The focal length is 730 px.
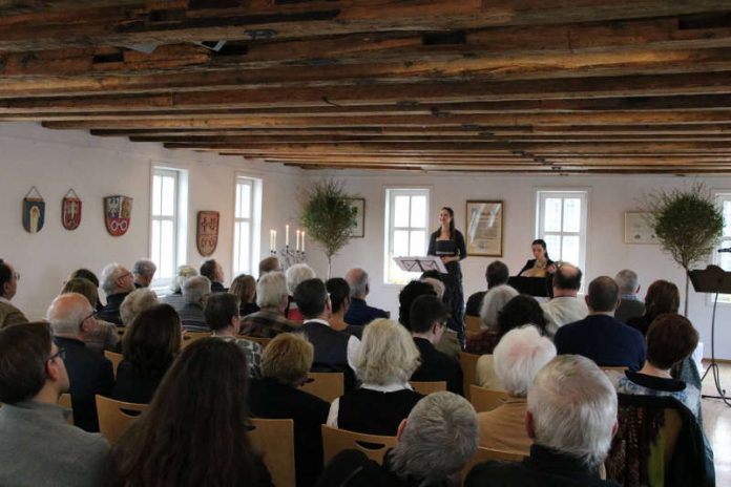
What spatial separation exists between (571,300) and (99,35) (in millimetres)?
3598

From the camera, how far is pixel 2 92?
206 inches

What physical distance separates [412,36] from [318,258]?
9.29 metres

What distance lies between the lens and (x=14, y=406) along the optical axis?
2109mm

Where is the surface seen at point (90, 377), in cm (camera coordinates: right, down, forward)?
(-130, 63, 345)

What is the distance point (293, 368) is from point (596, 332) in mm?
2105

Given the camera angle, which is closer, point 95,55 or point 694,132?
point 95,55

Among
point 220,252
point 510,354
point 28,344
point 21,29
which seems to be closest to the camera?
point 28,344

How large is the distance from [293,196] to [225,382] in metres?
10.4

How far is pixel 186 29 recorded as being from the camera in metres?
3.21

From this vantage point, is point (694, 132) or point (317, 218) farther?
point (317, 218)

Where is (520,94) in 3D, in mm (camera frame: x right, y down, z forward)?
(965, -926, 4535)

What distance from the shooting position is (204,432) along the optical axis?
1841 mm

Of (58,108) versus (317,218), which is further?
(317,218)

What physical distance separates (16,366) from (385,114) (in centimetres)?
411

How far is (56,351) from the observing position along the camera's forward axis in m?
2.26

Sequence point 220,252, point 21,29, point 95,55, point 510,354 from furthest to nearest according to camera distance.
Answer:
point 220,252, point 95,55, point 21,29, point 510,354

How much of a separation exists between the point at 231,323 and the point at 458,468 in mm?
2366

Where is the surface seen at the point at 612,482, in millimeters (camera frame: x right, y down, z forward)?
(654, 632, 1927)

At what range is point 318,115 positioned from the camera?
19.7ft

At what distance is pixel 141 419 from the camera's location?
1.92m

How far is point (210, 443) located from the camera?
6.01ft

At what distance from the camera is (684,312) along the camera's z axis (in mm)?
10266
